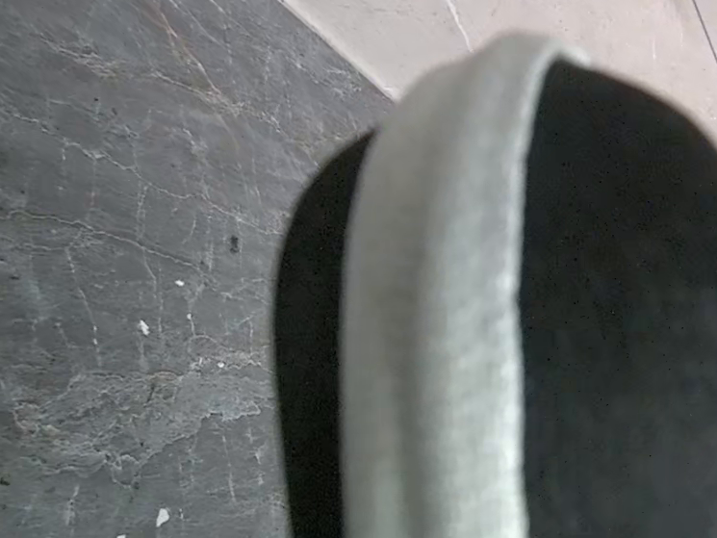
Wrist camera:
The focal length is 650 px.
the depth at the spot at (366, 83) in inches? Looks like 19.2 in.
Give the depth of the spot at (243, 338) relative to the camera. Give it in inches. The camera is 12.8 in from the spot at (243, 338).
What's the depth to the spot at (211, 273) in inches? Somewhere near 12.7 in.
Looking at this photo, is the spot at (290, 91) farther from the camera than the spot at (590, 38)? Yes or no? No.
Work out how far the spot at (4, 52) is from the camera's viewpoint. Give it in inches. Roughly 11.4 in.
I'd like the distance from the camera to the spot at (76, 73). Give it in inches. Estimated at 12.2 in.
